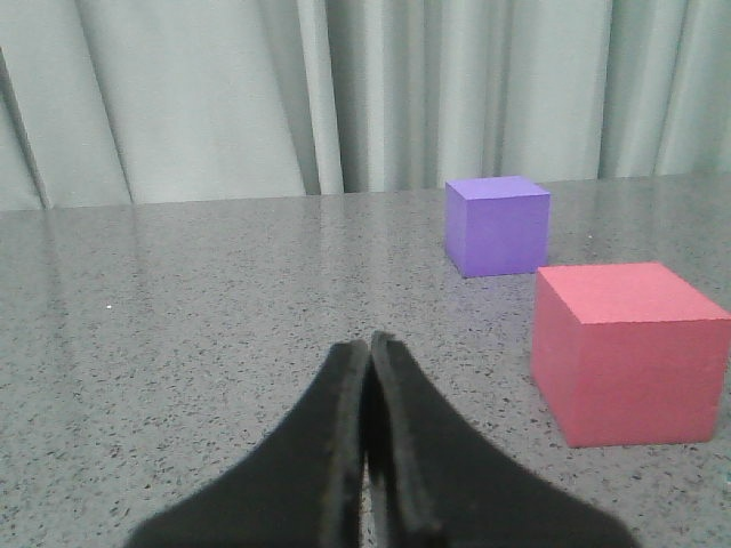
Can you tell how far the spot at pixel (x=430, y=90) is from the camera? Around 25.7 inches.
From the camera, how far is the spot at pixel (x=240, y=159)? I'd say 25.2 inches.
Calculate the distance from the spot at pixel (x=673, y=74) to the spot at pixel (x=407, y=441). About 27.8 inches.
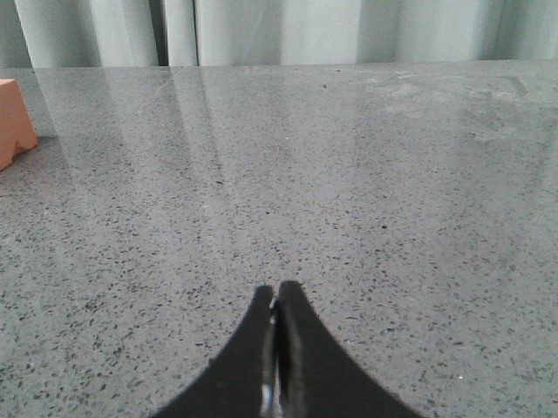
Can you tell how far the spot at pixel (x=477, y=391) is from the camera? Around 6.7 inches.
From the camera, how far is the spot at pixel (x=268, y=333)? I'd say 3.4 inches.
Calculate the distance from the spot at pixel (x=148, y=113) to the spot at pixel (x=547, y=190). About 14.9 inches.
